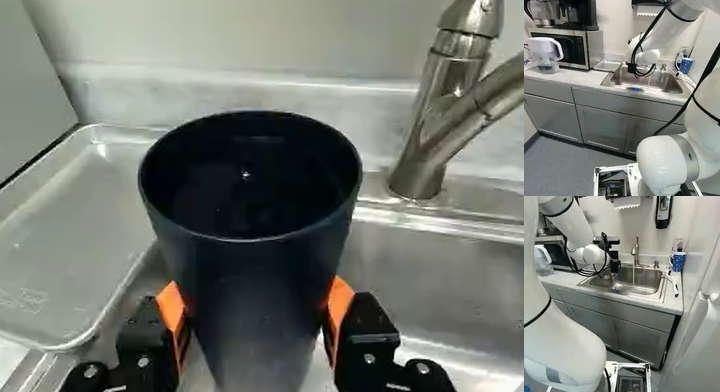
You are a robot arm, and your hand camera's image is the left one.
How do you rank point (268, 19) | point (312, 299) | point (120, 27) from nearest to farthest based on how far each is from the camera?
point (312, 299)
point (268, 19)
point (120, 27)

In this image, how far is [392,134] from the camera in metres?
0.416

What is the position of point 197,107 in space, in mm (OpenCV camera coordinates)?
(-94, -125, 464)

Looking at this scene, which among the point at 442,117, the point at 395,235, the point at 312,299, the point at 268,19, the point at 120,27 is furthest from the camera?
the point at 120,27

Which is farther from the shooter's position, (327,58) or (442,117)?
(327,58)

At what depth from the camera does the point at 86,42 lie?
473 mm

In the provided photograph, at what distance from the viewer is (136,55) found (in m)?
0.468

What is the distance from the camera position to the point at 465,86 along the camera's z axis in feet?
0.894

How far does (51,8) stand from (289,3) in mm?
337

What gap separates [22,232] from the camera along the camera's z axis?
1.210 ft

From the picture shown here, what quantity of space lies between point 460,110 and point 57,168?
0.483 metres

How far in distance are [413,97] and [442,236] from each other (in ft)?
0.551

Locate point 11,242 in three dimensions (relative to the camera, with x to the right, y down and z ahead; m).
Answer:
(-0.297, 0.055, 0.356)

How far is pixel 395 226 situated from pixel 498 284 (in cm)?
14.1

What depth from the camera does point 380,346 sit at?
0.393 ft

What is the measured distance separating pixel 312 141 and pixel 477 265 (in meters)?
0.331

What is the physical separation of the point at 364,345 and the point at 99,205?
388mm

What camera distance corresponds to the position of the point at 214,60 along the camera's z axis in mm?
445

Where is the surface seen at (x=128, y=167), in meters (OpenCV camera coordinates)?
(-0.198, -0.041, 0.462)

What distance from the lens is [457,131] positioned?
0.872ft

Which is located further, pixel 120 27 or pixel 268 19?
pixel 120 27

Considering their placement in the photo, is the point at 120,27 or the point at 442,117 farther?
the point at 120,27

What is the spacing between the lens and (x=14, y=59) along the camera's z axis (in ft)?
1.261
